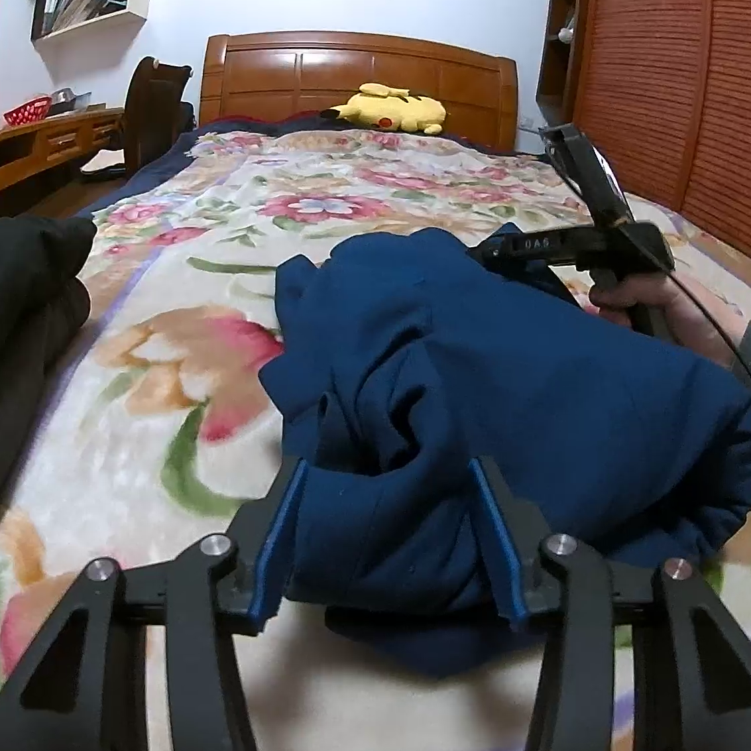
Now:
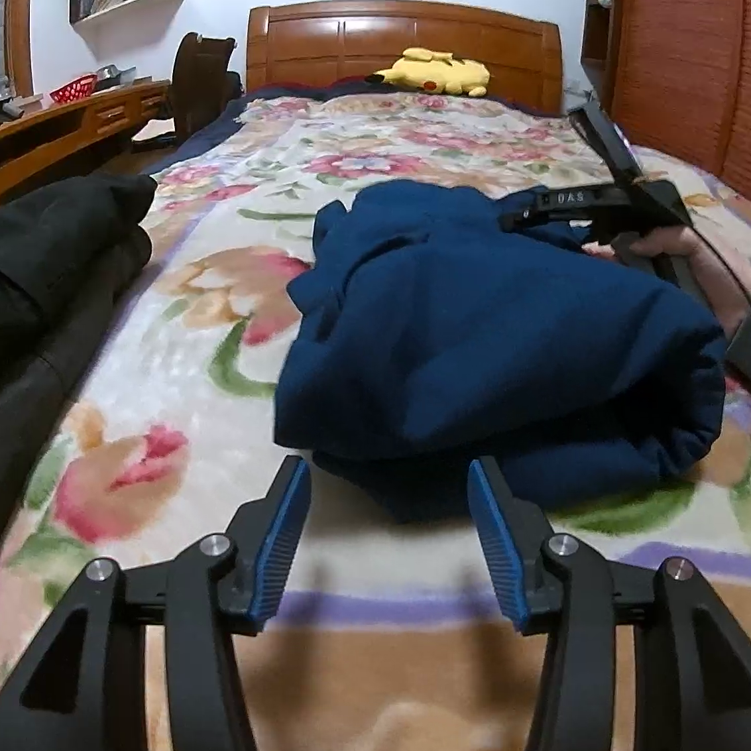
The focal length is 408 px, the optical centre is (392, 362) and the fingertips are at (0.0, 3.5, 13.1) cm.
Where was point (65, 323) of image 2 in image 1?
out of view
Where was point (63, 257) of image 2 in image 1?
out of view
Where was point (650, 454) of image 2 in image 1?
[687, 540]
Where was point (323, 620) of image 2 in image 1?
out of view
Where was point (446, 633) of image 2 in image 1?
out of view
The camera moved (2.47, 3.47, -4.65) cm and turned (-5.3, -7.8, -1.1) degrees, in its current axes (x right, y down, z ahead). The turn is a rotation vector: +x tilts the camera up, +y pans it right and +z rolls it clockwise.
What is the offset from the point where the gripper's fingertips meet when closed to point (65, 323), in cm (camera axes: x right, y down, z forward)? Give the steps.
Same point in image 1: out of view, so can't triangulate
Depth ≈ 20.5 cm
Right of the camera ≈ -21.7 cm
Down from the camera ≈ -2.6 cm
From the fingertips = (right, down, depth) − fingertips = (-21.7, -2.6, 20.5) − (0.0, 3.5, 13.1) = (-21.7, -6.1, 7.4) cm
If I closed now, would that point be between the fingertips? no
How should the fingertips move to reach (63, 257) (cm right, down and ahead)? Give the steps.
Same point in image 1: out of view, so can't triangulate
Depth ≈ 19.8 cm
Right of the camera ≈ -21.8 cm
Down from the camera ≈ -7.0 cm
From the fingertips = (right, down, depth) − fingertips = (-21.8, -7.0, 19.8) − (0.0, 3.5, 13.1) = (-21.8, -10.5, 6.7) cm
If I closed now, would that point be between the fingertips? no
